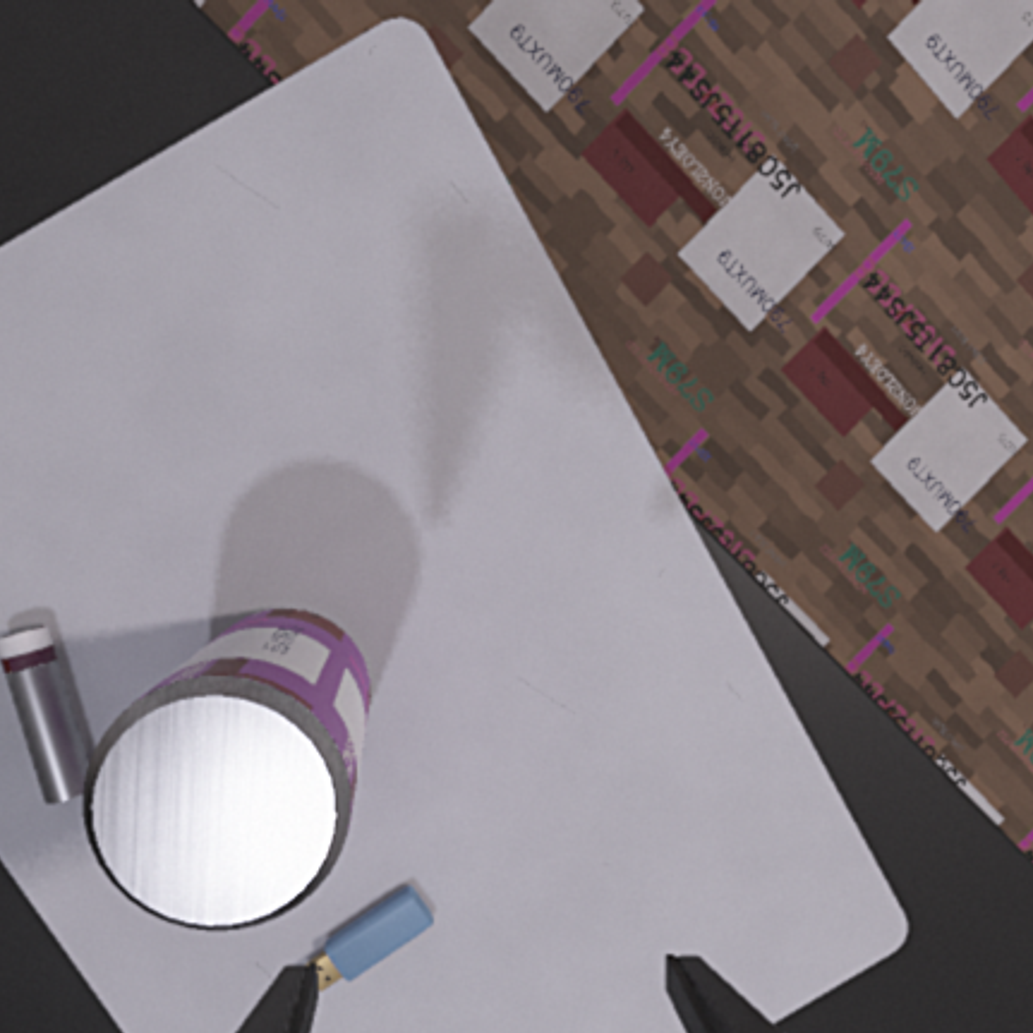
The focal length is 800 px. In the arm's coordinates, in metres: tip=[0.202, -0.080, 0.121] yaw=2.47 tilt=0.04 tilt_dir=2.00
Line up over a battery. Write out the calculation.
Battery: pixel (44, 713)
Where the gripper would land: (445, 711)
Gap right in the image: about -0.149 m
Gap up in the image: about 0.009 m
Image right, in the arm's axes = (cos(yaw), sin(yaw)) = (cos(2.47), sin(2.47)) = (-0.783, 0.622)
Image up, in the arm's axes = (-sin(yaw), cos(yaw)) = (-0.622, -0.783)
Move = gap right * image right + gap up * image up = -0.149 * (-0.783, 0.622) + 0.009 * (-0.622, -0.783) = (0.111, -0.100) m
Goal = tip + move = (0.202, -0.080) + (0.111, -0.100) = (0.313, -0.180) m
Distance to move = sqrt(0.111^2 + (-0.100)^2) = 0.149 m
Lined up already (within 0.02 m)? 0.149 >= 0.02, so no
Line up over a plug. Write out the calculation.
Plug: pixel (372, 938)
Where the gripper would land: (445, 711)
Gap right in the image: about -0.032 m
Gap up in the image: about -0.089 m
Image right, in the arm's axes = (cos(yaw), sin(yaw)) = (cos(2.47), sin(2.47)) = (-0.783, 0.622)
Image up, in the arm's axes = (-sin(yaw), cos(yaw)) = (-0.622, -0.783)
Move = gap right * image right + gap up * image up = -0.032 * (-0.783, 0.622) + (-0.089) * (-0.622, -0.783) = (0.080, 0.050) m
Goal = tip + move = (0.202, -0.080) + (0.080, 0.050) = (0.282, -0.030) m
Distance to move = sqrt(0.080^2 + 0.050^2) = 0.094 m
Lined up already (within 0.02 m)? 0.094 >= 0.02, so no
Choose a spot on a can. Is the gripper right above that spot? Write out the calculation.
Can: pixel (233, 775)
Where the gripper would land: (445, 711)
Gap right in the image: about -0.058 m
Gap up in the image: about 0.020 m, ignoring height (the point only appears below the landing spot because of the viewpoint)
Image right, in the arm's axes = (cos(yaw), sin(yaw)) = (cos(2.47), sin(2.47)) = (-0.783, 0.622)
Image up, in the arm's axes = (-sin(yaw), cos(yaw)) = (-0.622, -0.783)
Move = gap right * image right + gap up * image up = -0.058 * (-0.783, 0.622) + 0.020 * (-0.622, -0.783) = (0.033, -0.052) m
Goal = tip + move = (0.202, -0.080) + (0.033, -0.052) = (0.235, -0.132) m
Distance to move = sqrt(0.033^2 + (-0.052)^2) = 0.062 m
Lined up (within 0.02 m)? 0.062 >= 0.02, so no
